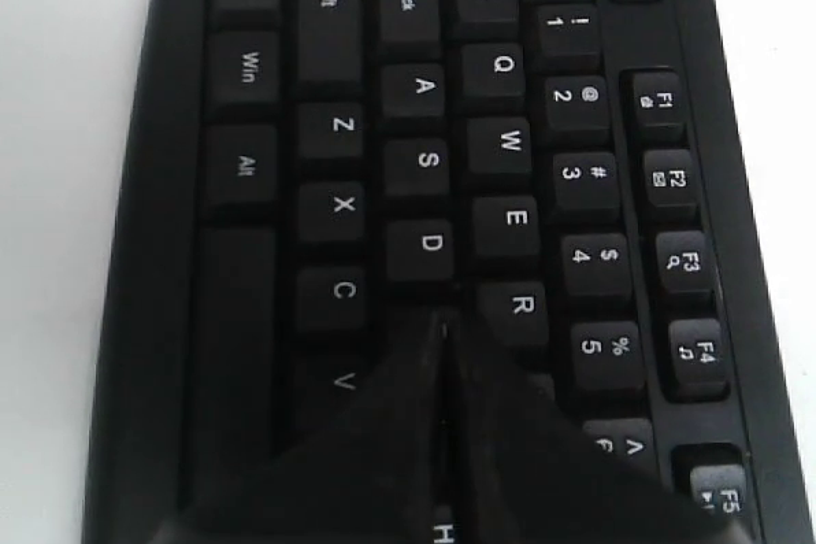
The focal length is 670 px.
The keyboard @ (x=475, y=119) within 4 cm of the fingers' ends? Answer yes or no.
No

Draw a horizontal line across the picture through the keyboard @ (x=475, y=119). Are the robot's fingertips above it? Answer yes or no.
No

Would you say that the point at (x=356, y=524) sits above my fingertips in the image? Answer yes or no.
No

